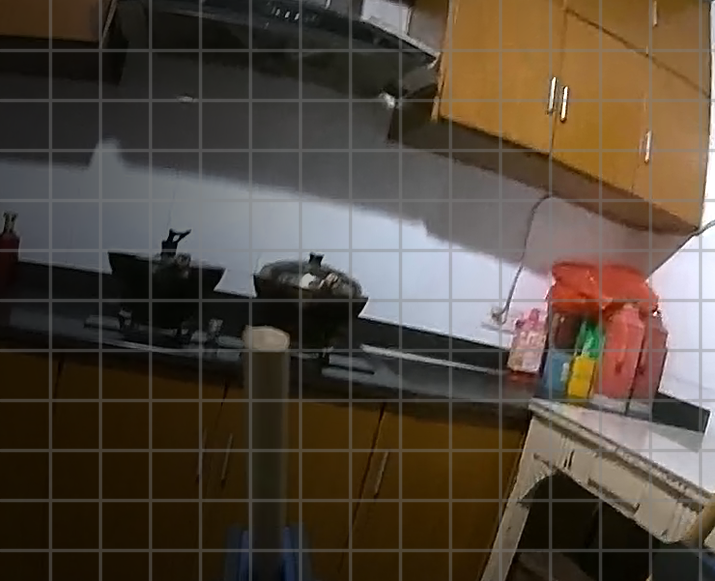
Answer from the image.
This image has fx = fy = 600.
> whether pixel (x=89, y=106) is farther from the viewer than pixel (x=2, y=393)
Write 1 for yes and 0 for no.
1
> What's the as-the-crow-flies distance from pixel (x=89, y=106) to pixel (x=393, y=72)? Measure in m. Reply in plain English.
0.94 metres
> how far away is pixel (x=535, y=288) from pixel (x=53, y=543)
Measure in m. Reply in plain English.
My estimate is 1.81 metres.
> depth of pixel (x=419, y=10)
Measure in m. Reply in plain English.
Around 1.88 metres.
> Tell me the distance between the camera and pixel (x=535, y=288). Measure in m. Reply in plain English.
2.17 metres.
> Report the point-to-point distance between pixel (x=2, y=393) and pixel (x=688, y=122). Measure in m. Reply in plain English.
Best guess: 2.35 metres.
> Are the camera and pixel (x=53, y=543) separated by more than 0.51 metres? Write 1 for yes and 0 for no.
1
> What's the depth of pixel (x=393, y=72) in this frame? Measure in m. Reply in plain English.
Looks like 1.69 metres.
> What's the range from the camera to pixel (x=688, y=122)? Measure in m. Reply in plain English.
Pixel (x=688, y=122) sits about 1.92 metres away.
